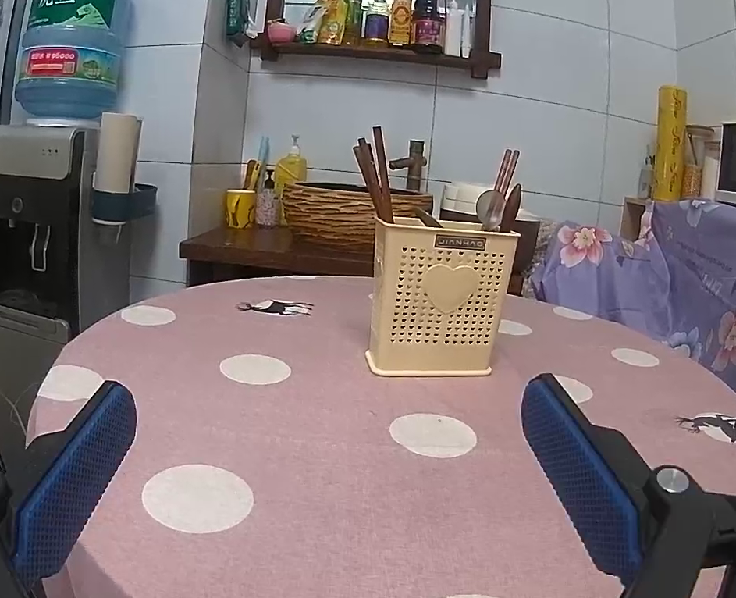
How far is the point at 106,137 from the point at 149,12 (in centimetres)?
40.7

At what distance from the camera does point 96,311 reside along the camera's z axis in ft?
3.224

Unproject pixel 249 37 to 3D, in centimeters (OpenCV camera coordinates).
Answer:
(-31.4, -70.2, 112.4)

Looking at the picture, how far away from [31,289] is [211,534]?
3.079 feet

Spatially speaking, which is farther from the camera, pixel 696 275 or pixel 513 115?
pixel 513 115

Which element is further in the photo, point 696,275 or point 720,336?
point 696,275

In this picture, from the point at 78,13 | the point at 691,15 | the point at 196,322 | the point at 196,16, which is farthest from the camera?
the point at 691,15

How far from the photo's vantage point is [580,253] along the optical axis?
1016 mm

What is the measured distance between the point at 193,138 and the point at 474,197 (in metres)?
0.664

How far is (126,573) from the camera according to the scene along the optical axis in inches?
7.74

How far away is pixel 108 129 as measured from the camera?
82.4 cm

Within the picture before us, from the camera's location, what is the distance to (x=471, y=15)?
4.228 feet

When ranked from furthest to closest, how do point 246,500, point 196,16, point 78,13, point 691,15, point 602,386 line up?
point 691,15 > point 196,16 > point 78,13 > point 602,386 > point 246,500

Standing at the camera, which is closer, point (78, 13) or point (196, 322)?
point (196, 322)

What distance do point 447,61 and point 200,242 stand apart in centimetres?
87.9

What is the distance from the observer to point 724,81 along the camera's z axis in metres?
1.045

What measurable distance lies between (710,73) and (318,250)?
1.347 metres

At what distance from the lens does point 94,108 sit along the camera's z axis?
896 mm

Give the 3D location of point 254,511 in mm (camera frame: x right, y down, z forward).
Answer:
(-66, 132, 269)

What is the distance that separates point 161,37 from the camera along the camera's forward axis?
38.12 inches

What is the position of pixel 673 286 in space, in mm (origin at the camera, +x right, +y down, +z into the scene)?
(807, -9, 1077)

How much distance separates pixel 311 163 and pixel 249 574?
4.425 feet

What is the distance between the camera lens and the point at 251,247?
3.500 ft
